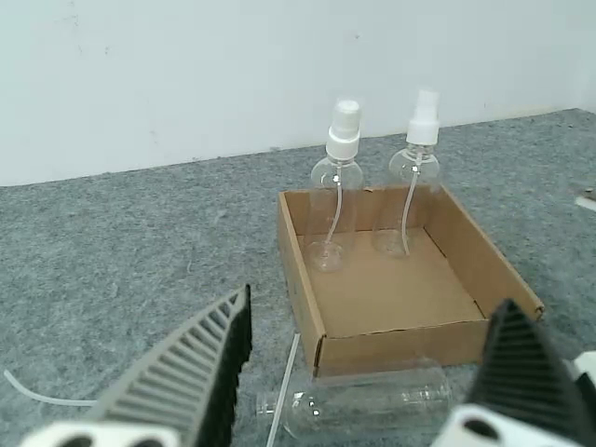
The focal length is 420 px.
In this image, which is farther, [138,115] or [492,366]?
[138,115]

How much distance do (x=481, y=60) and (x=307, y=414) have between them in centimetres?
56.5

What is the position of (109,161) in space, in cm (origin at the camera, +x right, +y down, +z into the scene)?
(-23.1, -8.0, 51.8)

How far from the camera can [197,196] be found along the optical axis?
0.478m

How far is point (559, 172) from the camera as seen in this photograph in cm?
55.5

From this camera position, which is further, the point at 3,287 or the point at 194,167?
the point at 194,167

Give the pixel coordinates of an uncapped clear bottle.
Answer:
(363, 406)

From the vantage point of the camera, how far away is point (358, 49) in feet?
1.781

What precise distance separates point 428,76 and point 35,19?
48.5cm

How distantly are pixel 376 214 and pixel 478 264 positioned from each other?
0.357 ft

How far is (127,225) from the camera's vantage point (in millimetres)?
432

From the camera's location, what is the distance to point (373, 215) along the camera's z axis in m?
0.431

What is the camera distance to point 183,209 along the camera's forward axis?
0.457 meters

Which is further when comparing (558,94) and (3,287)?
(558,94)

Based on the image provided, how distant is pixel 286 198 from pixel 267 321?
11.7cm

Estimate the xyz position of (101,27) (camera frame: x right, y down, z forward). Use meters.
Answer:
(-0.203, -0.206, 0.435)

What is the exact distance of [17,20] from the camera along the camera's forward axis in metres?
0.406

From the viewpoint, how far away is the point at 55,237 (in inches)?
16.30
